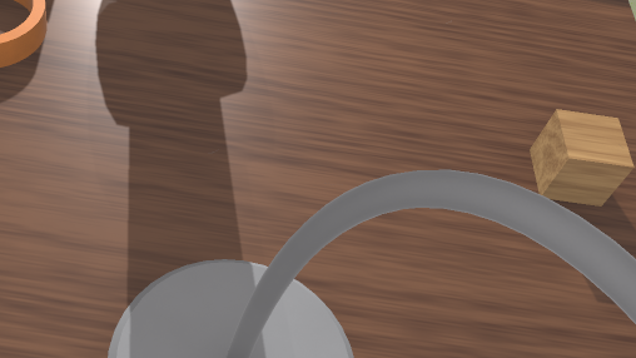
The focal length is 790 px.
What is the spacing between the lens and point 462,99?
647 mm

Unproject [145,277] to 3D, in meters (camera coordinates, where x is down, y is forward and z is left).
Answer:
(0.062, 0.486, 0.108)

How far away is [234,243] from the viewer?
516mm

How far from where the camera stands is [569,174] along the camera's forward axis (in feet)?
1.893

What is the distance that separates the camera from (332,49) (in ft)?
2.139

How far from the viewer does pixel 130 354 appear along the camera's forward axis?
1.423 ft

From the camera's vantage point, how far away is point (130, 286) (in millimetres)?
480

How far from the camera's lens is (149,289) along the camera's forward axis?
0.462 metres

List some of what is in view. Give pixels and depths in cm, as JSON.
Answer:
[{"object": "block", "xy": [580, 158], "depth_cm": 56.5}]

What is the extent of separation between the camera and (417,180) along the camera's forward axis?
0.856 feet
